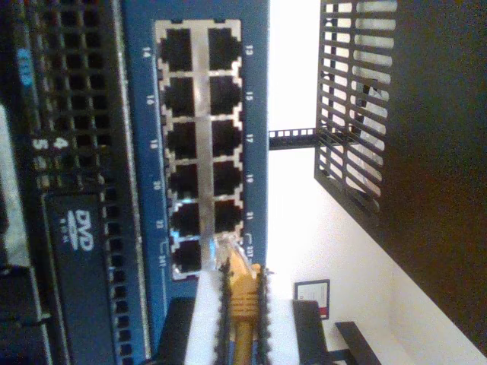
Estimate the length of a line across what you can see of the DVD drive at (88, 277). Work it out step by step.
Real size ~ 1.4 cm
Endpoints: (58, 281), (105, 275)
Size in the image = sqrt((105 - 58)**2 + (281 - 275)**2) = 47 px
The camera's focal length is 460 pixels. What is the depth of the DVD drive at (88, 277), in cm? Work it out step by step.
Distance from the camera = focal length * real size / size in the image = 460 * 1.4 / 47 = 13.7 cm
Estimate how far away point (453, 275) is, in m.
0.318
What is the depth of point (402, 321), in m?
3.791
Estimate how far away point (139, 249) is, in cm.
15.3
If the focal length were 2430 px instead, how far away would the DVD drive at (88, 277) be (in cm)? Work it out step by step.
Distance from the camera = focal length * real size / size in the image = 2430 * 1.4 / 47 = 72.4 cm
